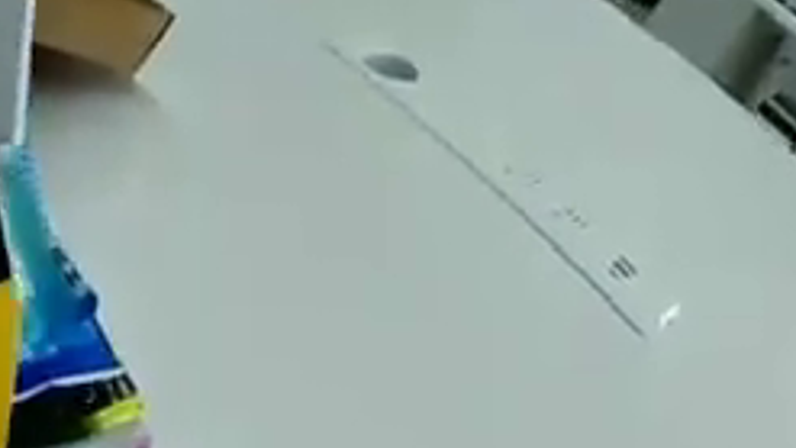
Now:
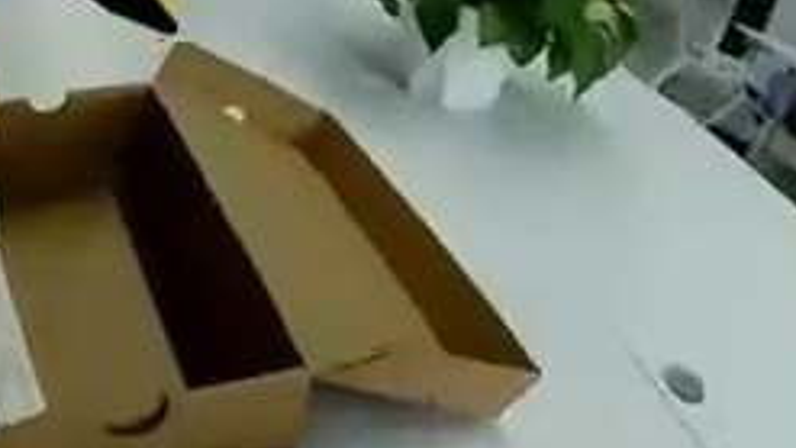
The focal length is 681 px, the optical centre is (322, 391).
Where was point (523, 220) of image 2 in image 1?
out of view
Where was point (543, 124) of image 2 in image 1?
out of view
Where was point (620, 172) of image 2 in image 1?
out of view
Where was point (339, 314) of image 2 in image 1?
out of view
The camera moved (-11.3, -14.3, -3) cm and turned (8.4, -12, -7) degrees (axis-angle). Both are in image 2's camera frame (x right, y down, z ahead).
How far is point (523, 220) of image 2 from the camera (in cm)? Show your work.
Match in image 1: out of view, so can't triangulate
Estimated depth ≈ 58.3 cm
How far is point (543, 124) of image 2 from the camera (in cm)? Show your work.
Match in image 1: out of view, so can't triangulate
Estimated depth ≈ 75.5 cm
